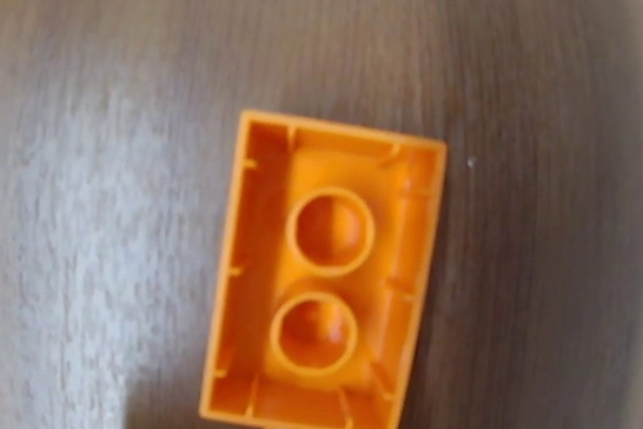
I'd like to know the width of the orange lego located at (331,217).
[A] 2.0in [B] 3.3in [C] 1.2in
C
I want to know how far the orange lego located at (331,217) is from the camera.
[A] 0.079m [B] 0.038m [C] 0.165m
A
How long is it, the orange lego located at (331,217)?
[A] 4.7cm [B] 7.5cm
A
